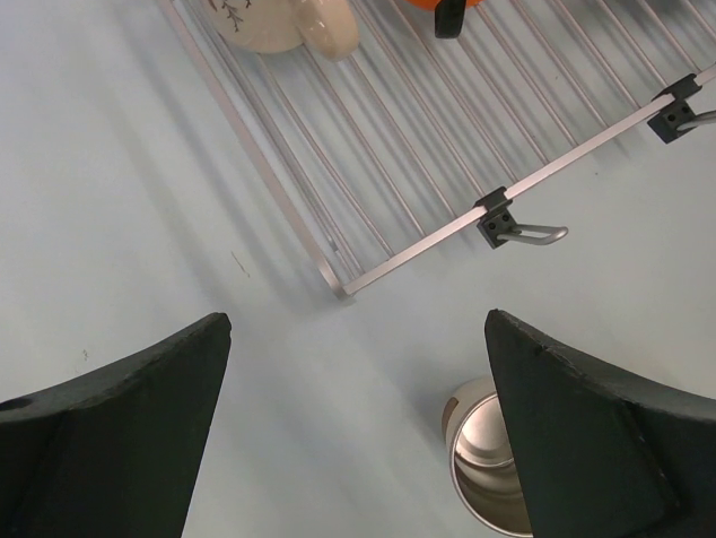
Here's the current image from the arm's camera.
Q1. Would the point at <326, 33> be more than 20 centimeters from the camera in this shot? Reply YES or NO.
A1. YES

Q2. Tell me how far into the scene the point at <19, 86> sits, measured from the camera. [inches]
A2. 14.2 inches

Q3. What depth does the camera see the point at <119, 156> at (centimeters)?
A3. 34.9 centimeters

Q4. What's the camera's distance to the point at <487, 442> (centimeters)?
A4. 30.8 centimeters

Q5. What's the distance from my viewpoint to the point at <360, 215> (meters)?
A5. 0.330 meters

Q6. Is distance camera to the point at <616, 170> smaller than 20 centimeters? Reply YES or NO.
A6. NO

